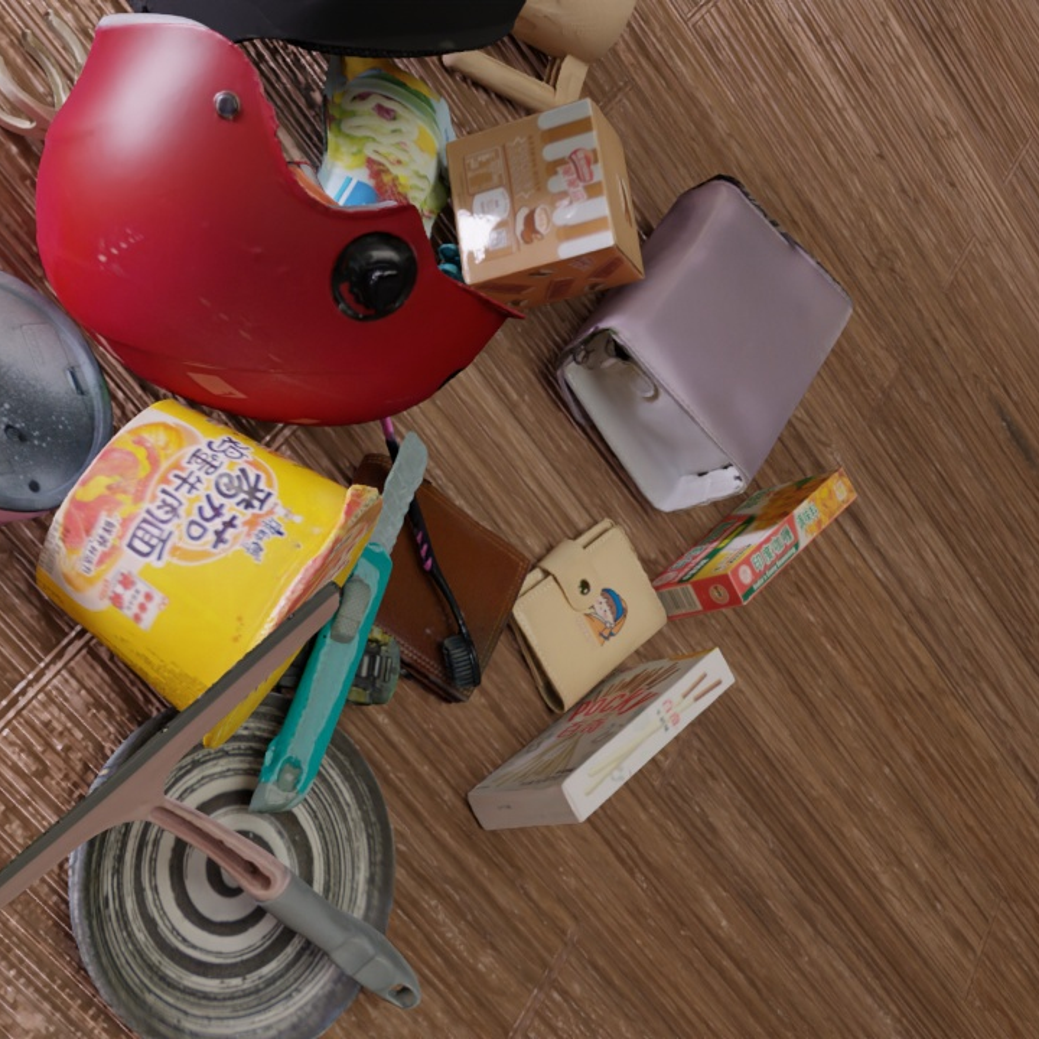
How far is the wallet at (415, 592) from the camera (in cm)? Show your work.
Edges: (350, 479), (520, 588)
Physical span ≈ 11.4 cm
Apparent span = √((520 - 350)² + (588 - 479)²) = 202 px
Focal length ≈ 1320 px
Depth = focal length × physical span / apparent span = 1320 × 11.4 / 202 = 74.5 cm
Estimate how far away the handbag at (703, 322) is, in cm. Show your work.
Edges: (790, 236), (617, 464)
Physical span ≈ 19.2 cm
Apparent span = √((790 - 617)² + (464 - 236)²) = 286 px
Depth = focal length × physical span / apparent span = 1320 × 19.2 / 286 = 88.6 cm
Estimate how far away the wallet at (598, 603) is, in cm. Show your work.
Edges: (551, 549), (615, 670)
Physical span ≈ 8.5 cm
Apparent span = √((615 - 551)² + (670 - 549)²) = 137 px
Depth = focal length × physical span / apparent span = 1320 × 8.5 / 137 = 81.9 cm
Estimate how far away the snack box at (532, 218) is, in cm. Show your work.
Edges: (520, 119), (566, 299)
Physical span ≈ 11.4 cm
Apparent span = √((566 - 520)² + (299 - 119)²) = 186 px
Depth = focal length × physical span / apparent span = 1320 × 11.4 / 186 = 80.9 cm
